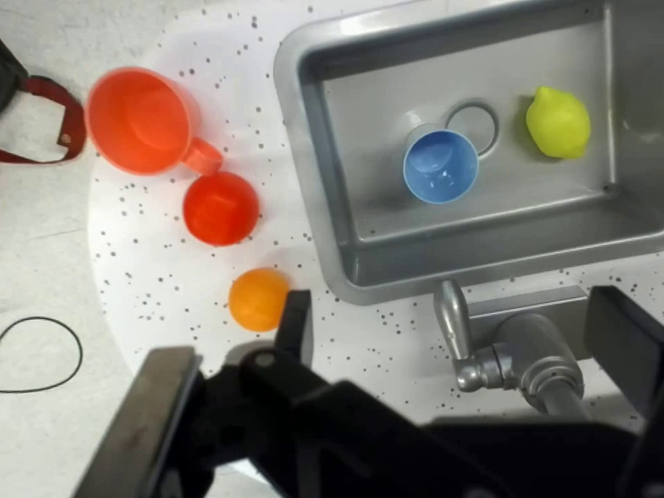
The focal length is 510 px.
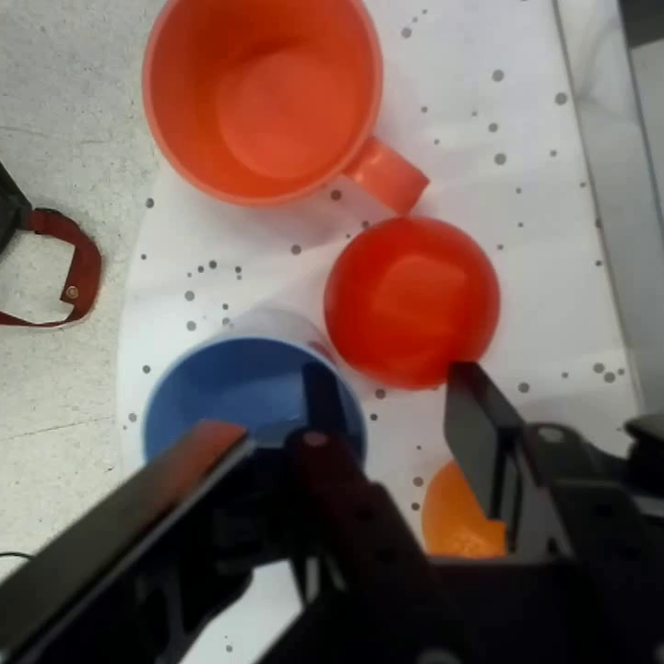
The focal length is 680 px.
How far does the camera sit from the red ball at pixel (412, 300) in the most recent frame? Roughly 16.6 centimetres from the viewpoint.
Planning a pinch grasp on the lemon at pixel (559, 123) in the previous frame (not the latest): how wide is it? Something like 4.4 centimetres.
